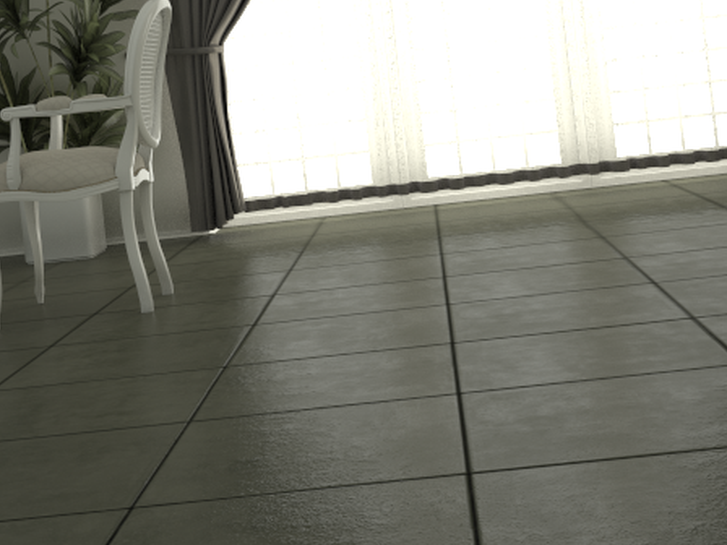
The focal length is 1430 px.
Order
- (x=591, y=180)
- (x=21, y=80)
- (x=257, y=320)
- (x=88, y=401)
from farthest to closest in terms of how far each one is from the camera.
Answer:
(x=591, y=180) → (x=21, y=80) → (x=257, y=320) → (x=88, y=401)

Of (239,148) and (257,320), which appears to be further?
(239,148)

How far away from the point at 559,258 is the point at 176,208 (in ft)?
9.45

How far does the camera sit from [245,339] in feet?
13.5

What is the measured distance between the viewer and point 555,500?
7.65 ft

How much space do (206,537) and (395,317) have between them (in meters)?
1.92

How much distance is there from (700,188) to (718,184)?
0.61 feet

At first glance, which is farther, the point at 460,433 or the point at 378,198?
the point at 378,198

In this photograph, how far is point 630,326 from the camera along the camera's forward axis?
3.67 meters

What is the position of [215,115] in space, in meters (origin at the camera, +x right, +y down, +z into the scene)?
(-0.73, -0.76, 6.98)

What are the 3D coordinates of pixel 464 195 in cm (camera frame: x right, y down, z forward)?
(53, -41, 756)

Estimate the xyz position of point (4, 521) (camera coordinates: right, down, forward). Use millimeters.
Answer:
(-623, 426, 2574)

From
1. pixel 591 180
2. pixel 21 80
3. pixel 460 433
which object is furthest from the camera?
pixel 591 180

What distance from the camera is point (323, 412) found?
10.2 feet

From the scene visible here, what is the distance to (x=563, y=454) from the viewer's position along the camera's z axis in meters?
2.58

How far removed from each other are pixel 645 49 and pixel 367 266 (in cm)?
250

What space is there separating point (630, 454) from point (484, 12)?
4839 millimetres

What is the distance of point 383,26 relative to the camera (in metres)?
7.14

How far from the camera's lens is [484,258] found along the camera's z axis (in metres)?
5.26

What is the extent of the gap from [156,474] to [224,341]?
1379 millimetres

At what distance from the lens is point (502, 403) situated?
302cm

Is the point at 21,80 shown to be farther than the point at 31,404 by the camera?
Yes

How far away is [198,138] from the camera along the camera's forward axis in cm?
709
